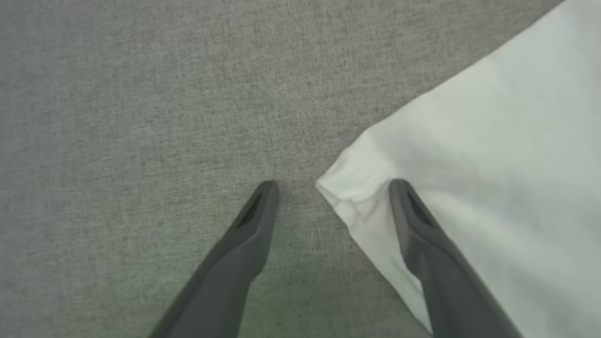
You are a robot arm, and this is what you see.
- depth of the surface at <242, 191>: 104 mm
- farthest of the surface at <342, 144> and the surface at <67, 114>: the surface at <67, 114>
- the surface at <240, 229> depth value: 82 mm
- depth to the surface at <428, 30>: 95 mm
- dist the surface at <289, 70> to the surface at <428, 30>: 50 mm
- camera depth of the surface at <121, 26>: 120 mm
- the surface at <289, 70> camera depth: 104 mm
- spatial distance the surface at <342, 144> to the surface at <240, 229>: 44 mm
